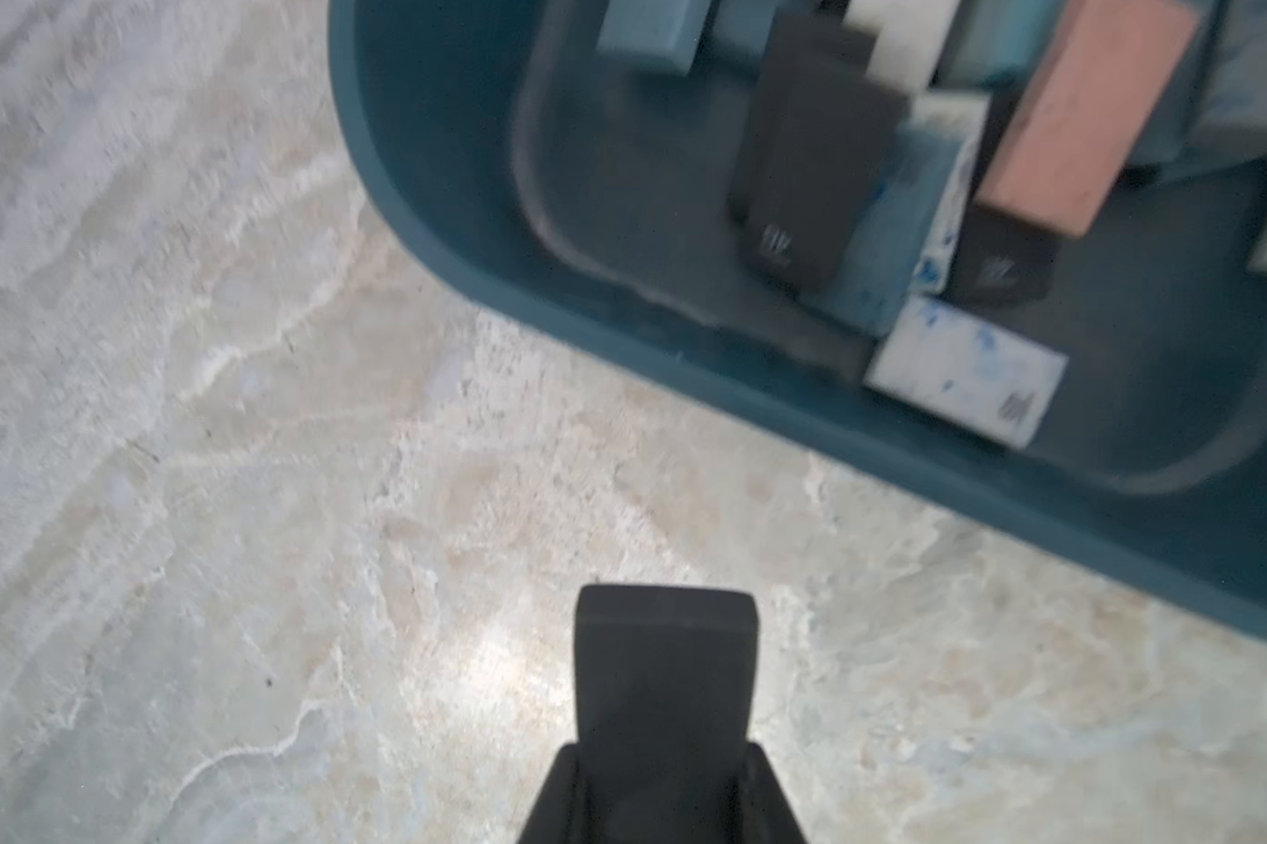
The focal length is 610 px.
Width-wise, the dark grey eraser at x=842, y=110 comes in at 2.5 cm.
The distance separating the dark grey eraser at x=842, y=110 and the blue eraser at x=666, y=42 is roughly 4.3 cm.
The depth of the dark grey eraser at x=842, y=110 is 13.7 cm.
